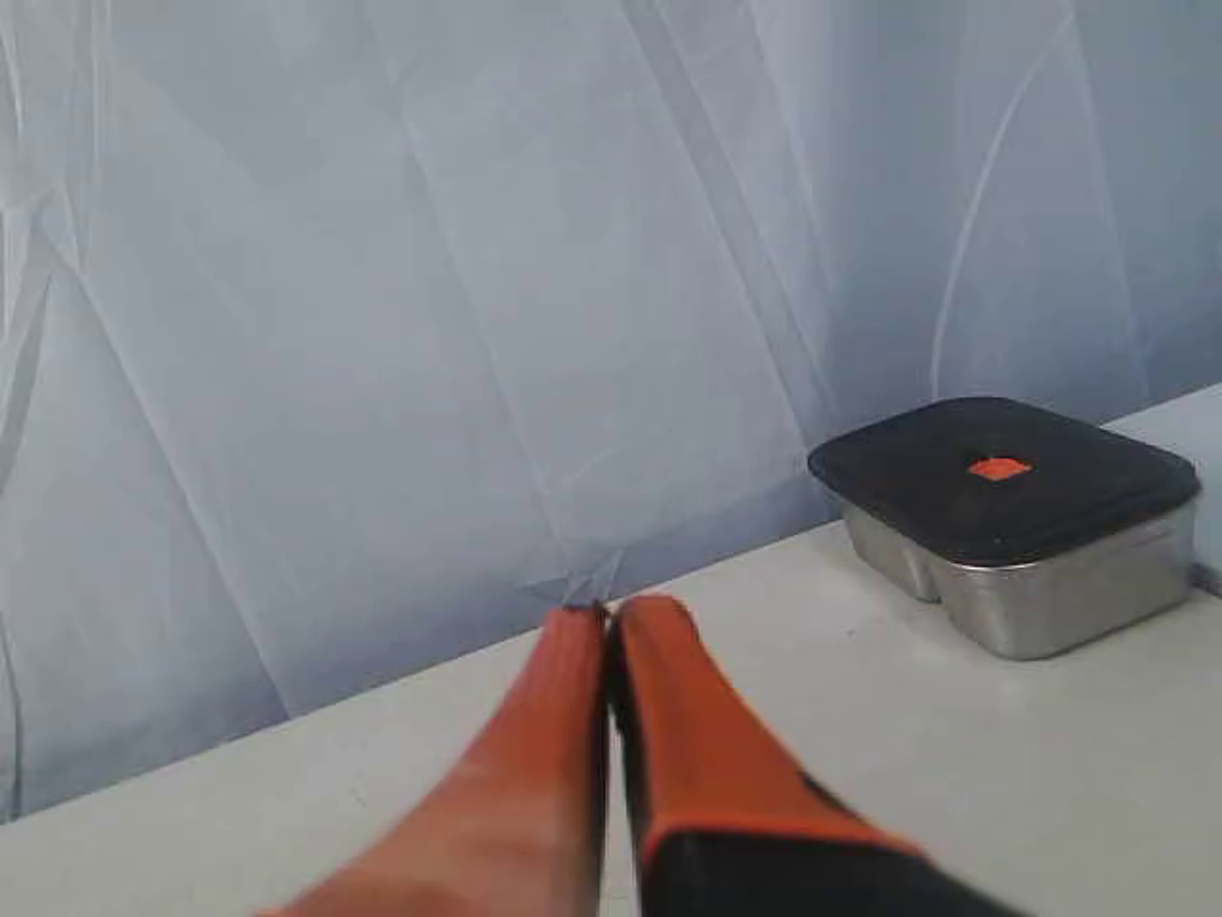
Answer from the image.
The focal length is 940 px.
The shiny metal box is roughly 23.8 cm across.
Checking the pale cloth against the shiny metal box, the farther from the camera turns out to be the pale cloth.
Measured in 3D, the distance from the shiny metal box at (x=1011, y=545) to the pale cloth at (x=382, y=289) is 44.7 cm.
